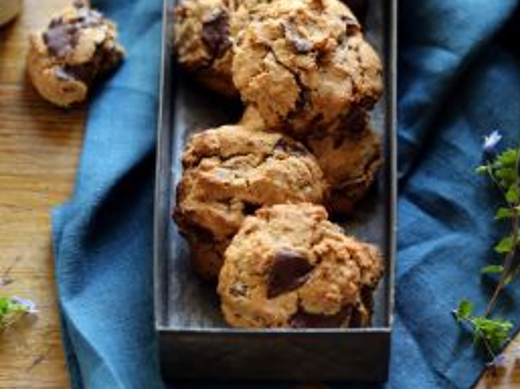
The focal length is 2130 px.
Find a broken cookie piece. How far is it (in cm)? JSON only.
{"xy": [73, 53], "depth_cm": 94.2}
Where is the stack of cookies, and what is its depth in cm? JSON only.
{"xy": [284, 57], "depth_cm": 87.0}
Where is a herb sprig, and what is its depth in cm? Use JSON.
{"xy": [506, 246], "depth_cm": 90.1}
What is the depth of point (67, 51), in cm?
94.3
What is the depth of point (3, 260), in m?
0.910
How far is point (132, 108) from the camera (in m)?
0.950
